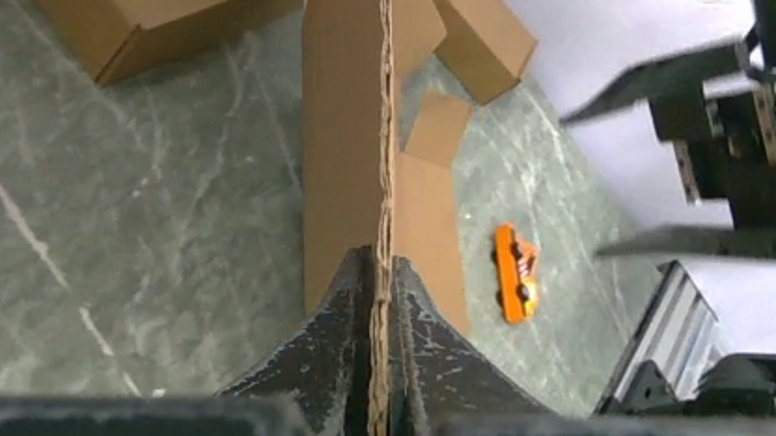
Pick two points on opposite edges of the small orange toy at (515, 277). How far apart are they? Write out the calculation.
Real size ≈ 8.4 cm
Endpoints: (515, 230), (515, 323)
Size in pixels = 323 − 230 = 93 px
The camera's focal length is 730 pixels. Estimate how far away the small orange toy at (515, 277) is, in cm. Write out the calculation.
Depth = focal length × real size ÷ size in pixels = 730 × 8.4 ÷ 93 = 65.9 cm
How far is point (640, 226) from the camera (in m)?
0.898
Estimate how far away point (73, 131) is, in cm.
43.2
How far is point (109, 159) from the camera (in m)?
0.440
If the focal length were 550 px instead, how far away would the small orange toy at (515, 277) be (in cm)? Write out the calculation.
Depth = focal length × real size ÷ size in pixels = 550 × 8.4 ÷ 93 = 49.7 cm
